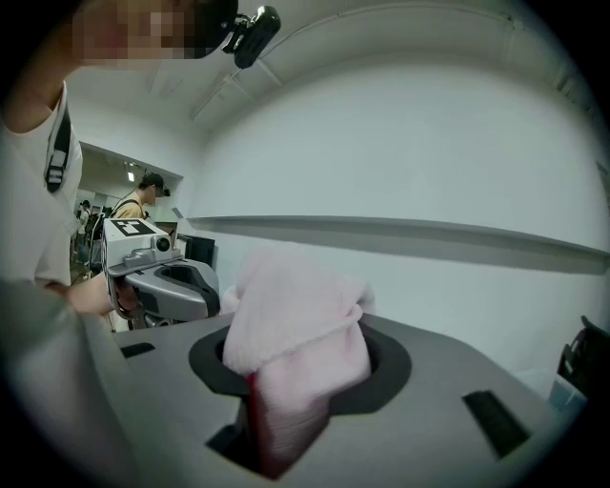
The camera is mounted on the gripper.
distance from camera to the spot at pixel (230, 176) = 50.2 inches
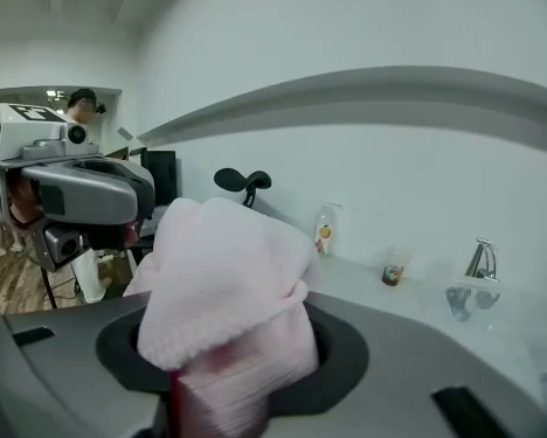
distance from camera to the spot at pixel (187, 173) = 52.8 inches
